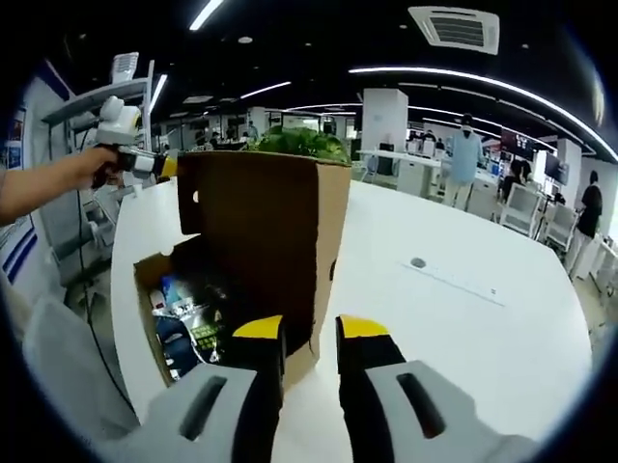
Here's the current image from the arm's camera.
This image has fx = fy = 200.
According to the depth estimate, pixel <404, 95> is 4294 millimetres from the camera.
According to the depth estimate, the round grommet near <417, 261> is 430 millimetres from the camera.
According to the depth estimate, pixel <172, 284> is 295 millimetres from the camera.
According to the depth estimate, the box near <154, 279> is 287 millimetres from the camera.
